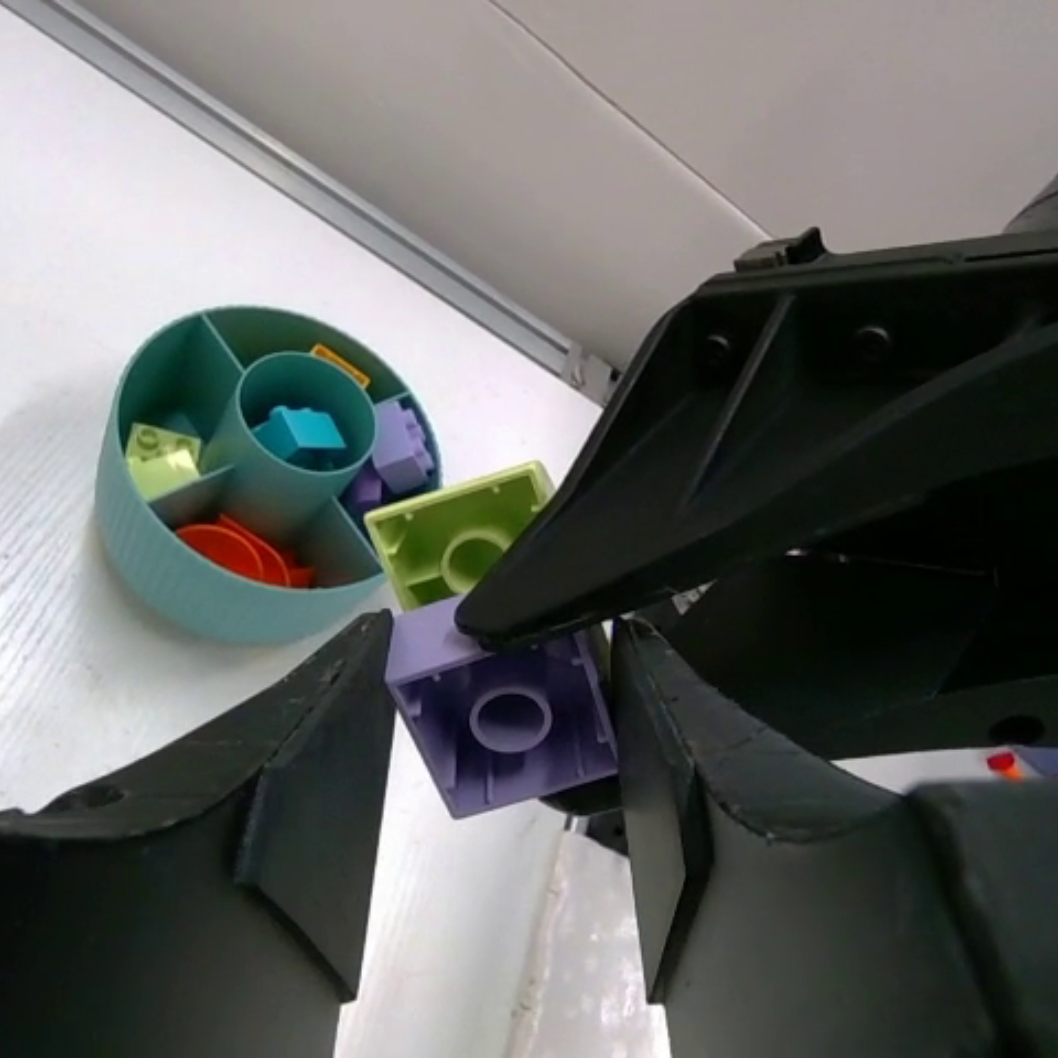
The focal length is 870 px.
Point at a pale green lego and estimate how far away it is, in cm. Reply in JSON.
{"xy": [437, 541], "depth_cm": 15.2}
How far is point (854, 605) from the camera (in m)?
0.161
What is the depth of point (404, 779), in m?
0.112
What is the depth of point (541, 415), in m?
0.620
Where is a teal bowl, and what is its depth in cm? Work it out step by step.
Pixel: (212, 369)
Edges: (165, 618), (341, 332)
Apparent size = √((341 − 165)² + (618 − 332)²) = 336 px
Physical size ≈ 16.1 cm
Distance from the camera = focal length × physical size ÷ apparent size = 870 × 16.1 ÷ 336 = 41.7 cm
